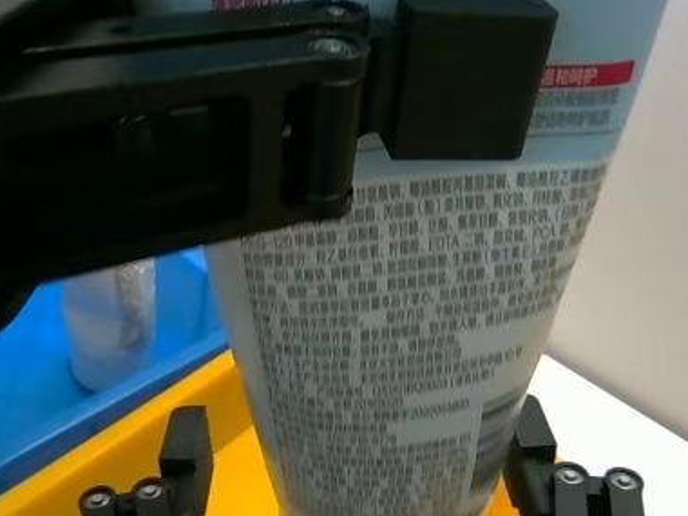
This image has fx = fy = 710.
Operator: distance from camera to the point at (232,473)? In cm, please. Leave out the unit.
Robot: 38.6
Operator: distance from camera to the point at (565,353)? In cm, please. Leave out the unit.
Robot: 55.4
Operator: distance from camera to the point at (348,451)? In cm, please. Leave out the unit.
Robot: 12.8
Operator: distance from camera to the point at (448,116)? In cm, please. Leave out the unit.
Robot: 9.2
